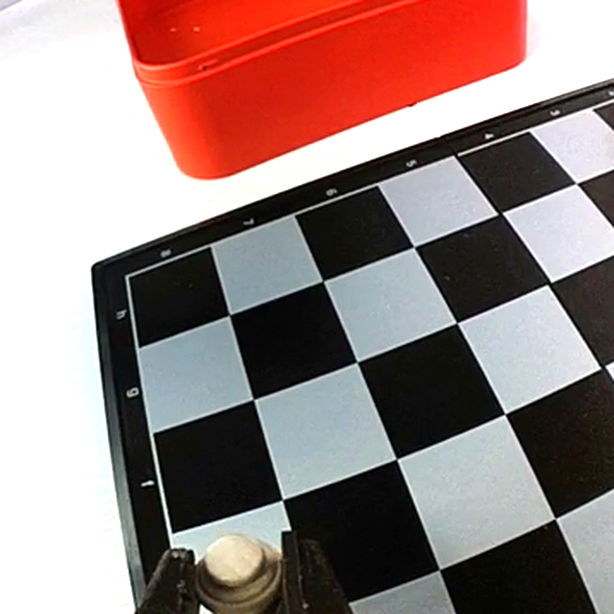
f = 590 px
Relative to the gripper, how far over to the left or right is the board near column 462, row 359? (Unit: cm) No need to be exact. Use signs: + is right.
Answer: 6
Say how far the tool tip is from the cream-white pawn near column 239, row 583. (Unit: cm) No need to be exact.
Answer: 1
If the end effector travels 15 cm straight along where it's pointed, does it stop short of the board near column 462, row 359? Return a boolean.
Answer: False
